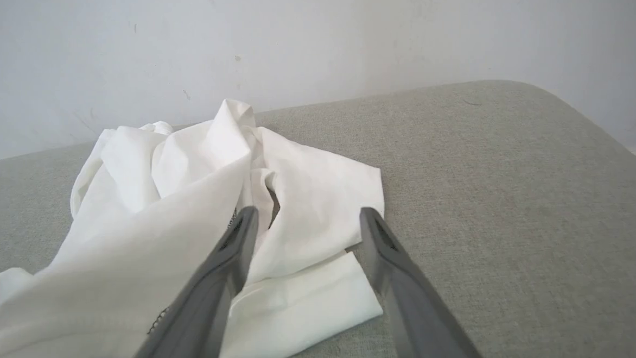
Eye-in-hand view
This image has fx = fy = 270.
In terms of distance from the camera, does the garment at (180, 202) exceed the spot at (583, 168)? No
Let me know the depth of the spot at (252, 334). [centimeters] 15.5 centimeters
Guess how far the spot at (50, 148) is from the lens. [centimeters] 61.4 centimeters
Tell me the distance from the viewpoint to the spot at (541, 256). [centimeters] 17.4 centimeters
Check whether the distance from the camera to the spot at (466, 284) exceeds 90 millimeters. Yes
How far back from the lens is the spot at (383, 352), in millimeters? 145 millimeters
